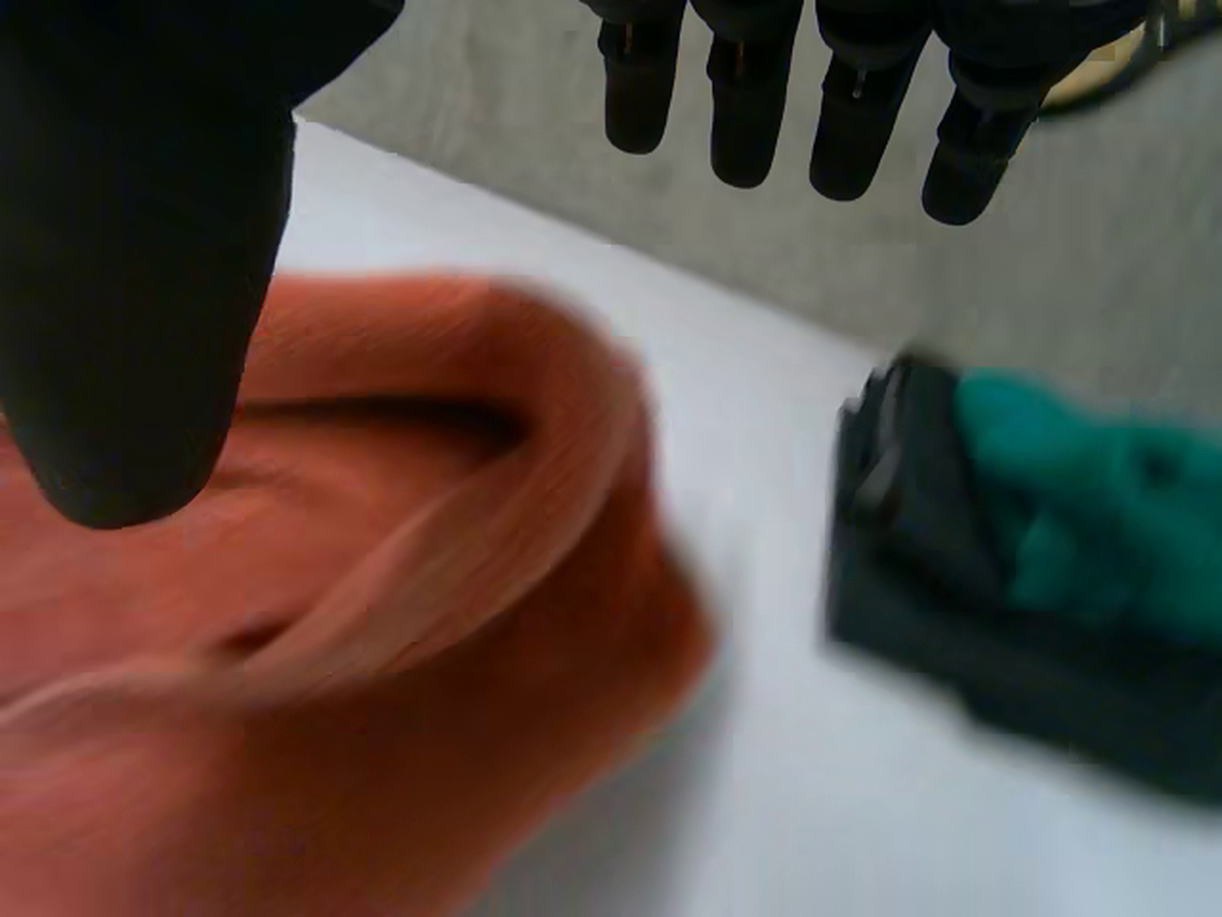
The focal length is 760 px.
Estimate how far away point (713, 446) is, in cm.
41.8
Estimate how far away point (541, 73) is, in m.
0.66
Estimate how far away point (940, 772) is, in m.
0.27
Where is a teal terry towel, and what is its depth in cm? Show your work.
Pixel: (1100, 505)
Opposite edges: (1071, 615), (1107, 418)
Span in the image = √((1107 − 1071)² + (615 − 418)²) = 200 px
Actual span ≈ 8.2 cm
Distance = focal length × actual span / span in the image = 760 × 8.2 / 200 = 31.2 cm
